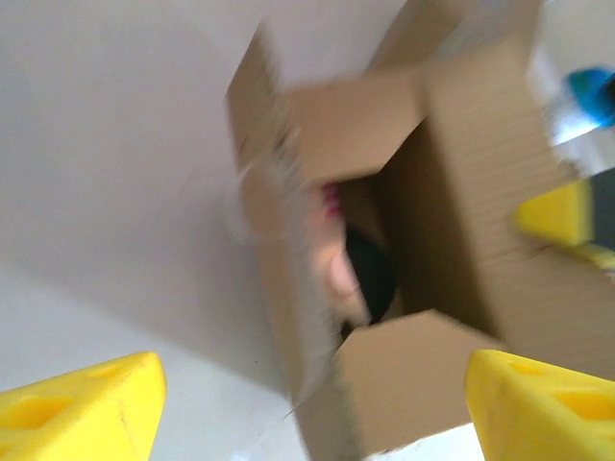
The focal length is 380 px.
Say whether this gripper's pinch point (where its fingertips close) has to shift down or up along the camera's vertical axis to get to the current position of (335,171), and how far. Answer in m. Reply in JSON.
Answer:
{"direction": "up", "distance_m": 0.073}

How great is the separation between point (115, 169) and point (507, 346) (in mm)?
368

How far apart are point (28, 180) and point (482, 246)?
0.386 metres

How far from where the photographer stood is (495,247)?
235 millimetres

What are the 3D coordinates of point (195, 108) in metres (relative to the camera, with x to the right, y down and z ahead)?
(-0.127, -0.138, 0.426)

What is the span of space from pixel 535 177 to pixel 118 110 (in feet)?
1.273

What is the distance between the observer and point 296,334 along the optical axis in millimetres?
202

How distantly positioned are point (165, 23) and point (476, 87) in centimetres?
37.9

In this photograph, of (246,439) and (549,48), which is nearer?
(246,439)

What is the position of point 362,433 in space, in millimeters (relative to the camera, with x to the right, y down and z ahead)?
(31, 114, 210)

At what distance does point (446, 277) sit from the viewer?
0.273 meters

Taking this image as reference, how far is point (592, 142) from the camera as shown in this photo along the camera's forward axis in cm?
72.9

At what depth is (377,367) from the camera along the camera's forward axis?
22.5cm

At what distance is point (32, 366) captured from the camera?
0.300 meters

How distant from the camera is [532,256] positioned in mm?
228

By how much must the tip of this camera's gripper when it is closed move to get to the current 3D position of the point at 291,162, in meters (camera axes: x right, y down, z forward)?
(-0.009, -0.066, 0.083)

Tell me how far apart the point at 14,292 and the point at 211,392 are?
0.186 m

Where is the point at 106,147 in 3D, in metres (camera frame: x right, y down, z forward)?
(-0.203, -0.083, 0.377)

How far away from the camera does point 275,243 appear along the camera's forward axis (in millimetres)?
210

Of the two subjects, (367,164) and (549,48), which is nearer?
(367,164)

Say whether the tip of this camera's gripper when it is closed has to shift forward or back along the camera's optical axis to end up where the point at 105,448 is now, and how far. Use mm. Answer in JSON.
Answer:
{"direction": "back", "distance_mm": 24}

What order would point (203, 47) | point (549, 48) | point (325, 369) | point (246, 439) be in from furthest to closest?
point (549, 48) → point (203, 47) → point (246, 439) → point (325, 369)

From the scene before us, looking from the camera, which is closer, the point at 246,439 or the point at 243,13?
the point at 246,439

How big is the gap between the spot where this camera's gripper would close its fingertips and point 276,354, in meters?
0.290

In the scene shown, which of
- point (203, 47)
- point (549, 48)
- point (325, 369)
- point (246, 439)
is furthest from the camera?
point (549, 48)

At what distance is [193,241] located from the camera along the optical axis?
37.6cm

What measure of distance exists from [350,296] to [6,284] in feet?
0.933
